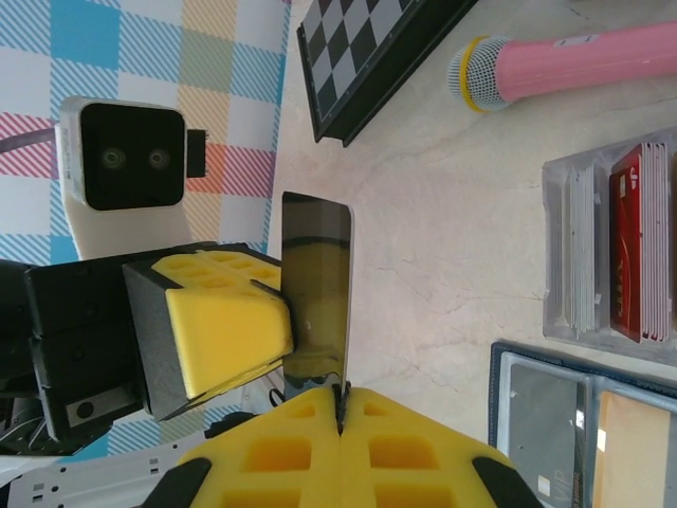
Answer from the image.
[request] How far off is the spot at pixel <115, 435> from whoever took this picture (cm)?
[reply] 71.1 cm
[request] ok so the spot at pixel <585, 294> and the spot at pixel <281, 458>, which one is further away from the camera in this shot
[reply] the spot at pixel <585, 294>
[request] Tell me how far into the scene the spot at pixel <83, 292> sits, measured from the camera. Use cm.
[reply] 15.3 cm
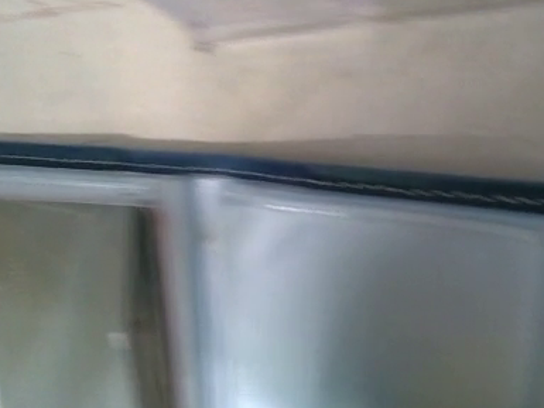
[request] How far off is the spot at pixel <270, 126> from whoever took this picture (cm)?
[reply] 10.6 cm
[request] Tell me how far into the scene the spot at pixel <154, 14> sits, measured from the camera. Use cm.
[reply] 11.1 cm
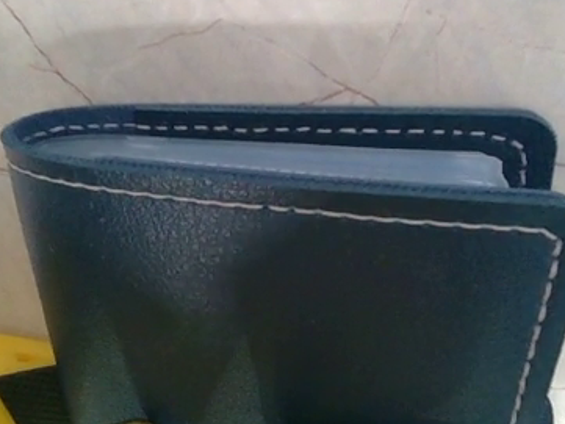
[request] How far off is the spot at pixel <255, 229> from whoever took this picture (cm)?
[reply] 7.5 cm
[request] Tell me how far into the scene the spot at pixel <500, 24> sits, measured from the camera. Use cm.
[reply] 7.6 cm
